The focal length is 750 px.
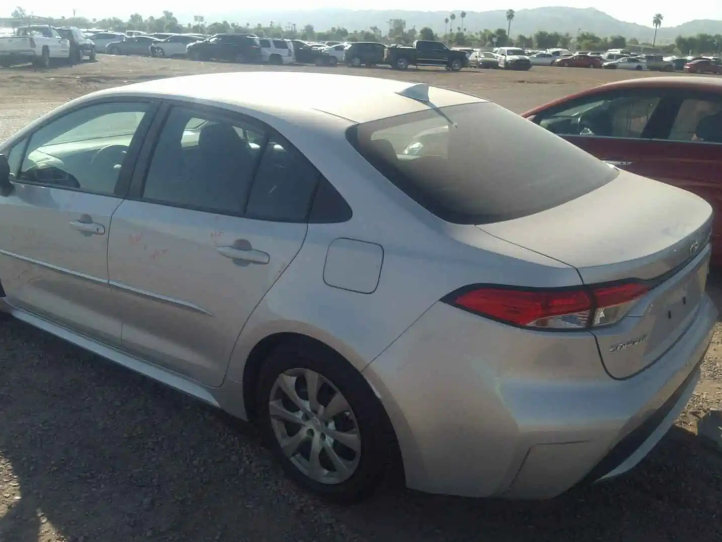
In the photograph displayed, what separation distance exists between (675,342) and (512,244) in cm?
88

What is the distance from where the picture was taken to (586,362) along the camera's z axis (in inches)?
99.1

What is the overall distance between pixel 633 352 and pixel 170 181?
2.19 m

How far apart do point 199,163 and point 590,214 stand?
5.75 feet

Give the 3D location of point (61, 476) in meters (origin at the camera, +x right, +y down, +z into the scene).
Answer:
(-1.33, 0.91, 3.33)

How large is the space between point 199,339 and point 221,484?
2.12ft

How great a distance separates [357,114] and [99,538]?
2023 millimetres

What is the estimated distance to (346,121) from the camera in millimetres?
3174

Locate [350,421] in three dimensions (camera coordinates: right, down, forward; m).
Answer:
(-0.04, 0.59, 2.94)

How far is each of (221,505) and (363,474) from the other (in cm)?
66

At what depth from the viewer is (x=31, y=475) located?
3332 mm

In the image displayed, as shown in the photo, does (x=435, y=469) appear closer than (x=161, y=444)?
Yes

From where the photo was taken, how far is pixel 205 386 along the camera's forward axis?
3.46m

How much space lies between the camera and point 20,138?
14.6 ft

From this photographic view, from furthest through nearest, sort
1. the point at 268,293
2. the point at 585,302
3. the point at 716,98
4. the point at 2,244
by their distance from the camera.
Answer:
the point at 716,98, the point at 2,244, the point at 268,293, the point at 585,302

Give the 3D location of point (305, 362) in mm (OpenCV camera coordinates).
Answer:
(-218, 362, 2956)

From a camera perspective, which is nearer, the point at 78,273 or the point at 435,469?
the point at 435,469

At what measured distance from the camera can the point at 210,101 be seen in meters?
3.52

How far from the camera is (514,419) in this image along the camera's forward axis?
2.51 metres

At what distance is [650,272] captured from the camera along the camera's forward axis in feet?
8.74

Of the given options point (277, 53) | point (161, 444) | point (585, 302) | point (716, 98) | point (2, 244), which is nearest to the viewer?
point (585, 302)

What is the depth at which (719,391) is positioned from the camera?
163 inches
